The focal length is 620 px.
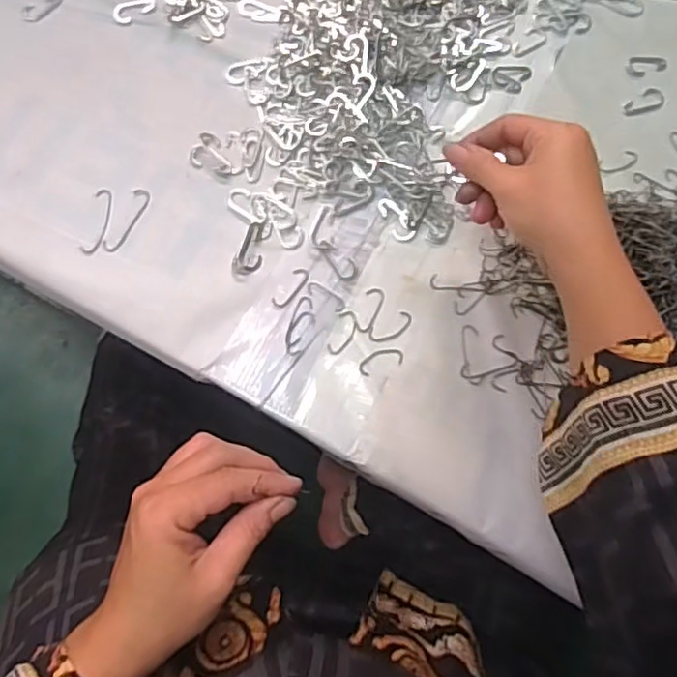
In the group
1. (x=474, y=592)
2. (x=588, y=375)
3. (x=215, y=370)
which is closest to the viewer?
(x=588, y=375)

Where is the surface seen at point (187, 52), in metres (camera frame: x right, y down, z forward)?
(-0.128, -0.242, 0.479)

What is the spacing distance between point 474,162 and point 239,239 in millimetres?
178

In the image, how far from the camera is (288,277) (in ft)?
1.464

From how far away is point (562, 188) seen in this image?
34.0 cm

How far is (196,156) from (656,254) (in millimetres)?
338

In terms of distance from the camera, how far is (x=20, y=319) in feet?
4.019

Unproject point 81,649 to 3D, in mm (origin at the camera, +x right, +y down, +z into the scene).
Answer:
(-133, 154, 341)

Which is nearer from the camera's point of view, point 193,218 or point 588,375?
point 588,375

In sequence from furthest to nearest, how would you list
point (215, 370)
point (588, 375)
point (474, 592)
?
point (474, 592)
point (215, 370)
point (588, 375)

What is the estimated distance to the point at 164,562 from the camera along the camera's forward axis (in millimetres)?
330

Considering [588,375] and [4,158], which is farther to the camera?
[4,158]

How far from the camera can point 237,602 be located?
0.430 meters

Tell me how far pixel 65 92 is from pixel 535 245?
0.383m

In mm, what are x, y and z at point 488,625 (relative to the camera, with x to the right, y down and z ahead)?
(108, 203, 512)

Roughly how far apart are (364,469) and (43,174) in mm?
321

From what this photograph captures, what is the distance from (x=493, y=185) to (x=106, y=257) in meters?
0.276

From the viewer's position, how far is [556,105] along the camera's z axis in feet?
1.613

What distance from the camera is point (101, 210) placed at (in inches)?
17.58

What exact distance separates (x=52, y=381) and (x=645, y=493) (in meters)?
1.157

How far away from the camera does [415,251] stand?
46.1 centimetres

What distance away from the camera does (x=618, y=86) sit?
502mm

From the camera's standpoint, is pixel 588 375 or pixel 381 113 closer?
pixel 588 375
